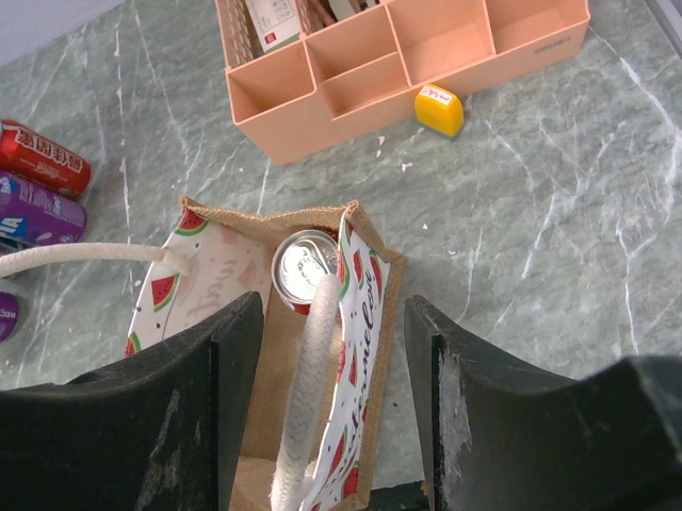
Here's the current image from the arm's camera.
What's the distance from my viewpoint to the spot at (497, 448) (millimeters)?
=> 66 millimeters, roughly.
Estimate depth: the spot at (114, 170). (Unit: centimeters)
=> It's about 53.9 centimeters away.
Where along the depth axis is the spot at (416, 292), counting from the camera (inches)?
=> 15.1 inches or so.
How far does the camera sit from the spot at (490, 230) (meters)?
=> Its depth is about 0.379 meters.
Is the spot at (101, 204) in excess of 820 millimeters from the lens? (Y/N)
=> N
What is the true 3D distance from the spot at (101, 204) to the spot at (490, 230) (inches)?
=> I get 18.6 inches.
